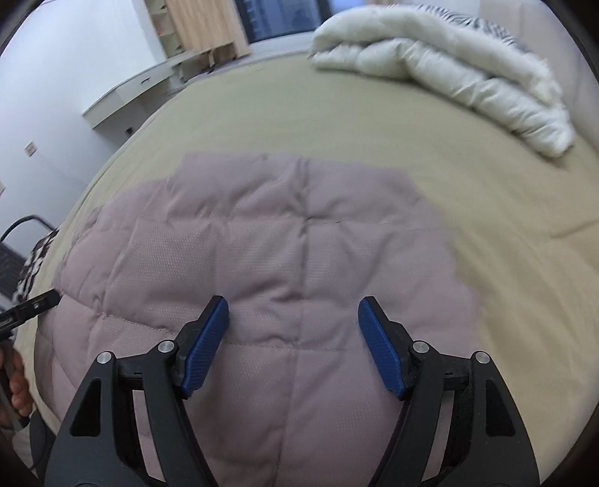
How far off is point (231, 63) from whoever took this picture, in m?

Depth: 1.9 m.

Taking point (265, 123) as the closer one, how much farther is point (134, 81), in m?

It's 0.8 m farther away.

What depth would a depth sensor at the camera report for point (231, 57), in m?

Somewhere near 2.1 m.

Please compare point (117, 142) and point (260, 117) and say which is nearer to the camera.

It looks like point (260, 117) is nearer.

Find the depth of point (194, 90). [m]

It's about 1.0 m away.

